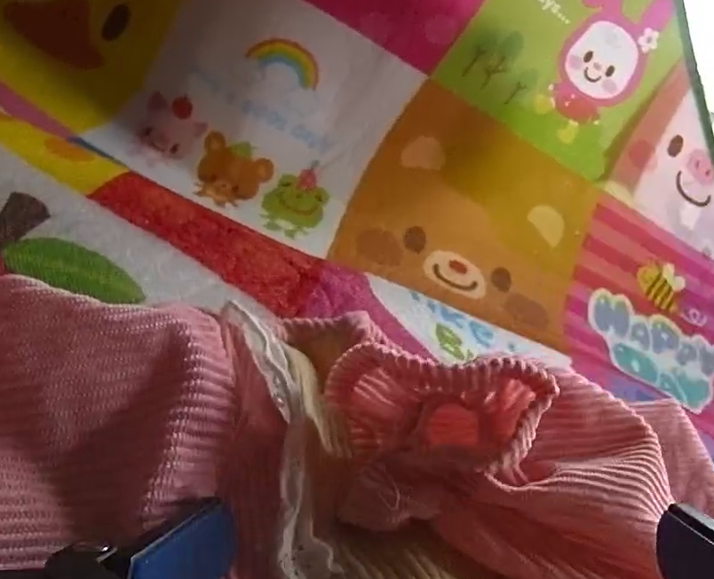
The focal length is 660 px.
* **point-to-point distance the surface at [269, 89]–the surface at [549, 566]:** 38 centimetres.
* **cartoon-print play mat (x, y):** [282, 56]
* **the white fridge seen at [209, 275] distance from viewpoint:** Not visible.
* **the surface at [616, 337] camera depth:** 52 centimetres.
